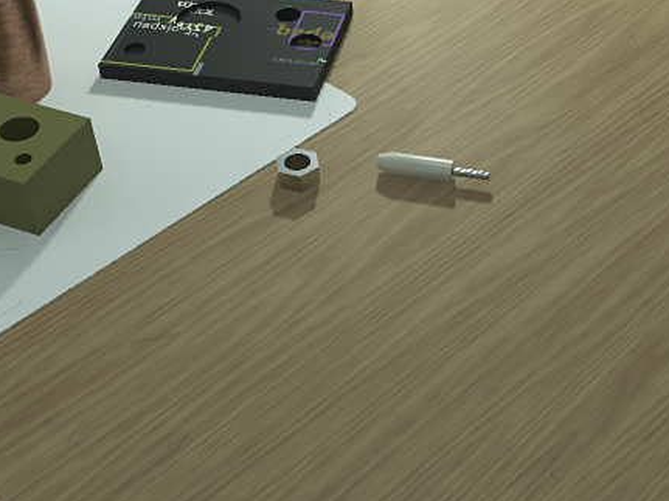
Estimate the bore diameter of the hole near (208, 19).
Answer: About 0.036 meters.
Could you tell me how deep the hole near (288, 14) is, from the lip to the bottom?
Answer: About 0.008 meters.
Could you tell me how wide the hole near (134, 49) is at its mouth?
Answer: About 0.012 meters.
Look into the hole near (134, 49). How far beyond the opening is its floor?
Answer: About 0.003 meters.
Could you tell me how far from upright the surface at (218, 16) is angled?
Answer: About 89 degrees.
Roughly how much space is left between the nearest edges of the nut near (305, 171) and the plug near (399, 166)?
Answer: About 0.028 meters.
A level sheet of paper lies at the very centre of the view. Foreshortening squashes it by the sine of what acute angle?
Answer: About 43 degrees.
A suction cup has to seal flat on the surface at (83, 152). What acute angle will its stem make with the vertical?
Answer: About 90 degrees.
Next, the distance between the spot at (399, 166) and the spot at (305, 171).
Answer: About 0.045 meters.
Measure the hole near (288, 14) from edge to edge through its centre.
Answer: About 0.014 meters.
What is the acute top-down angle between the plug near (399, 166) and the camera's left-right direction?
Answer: About 16 degrees.
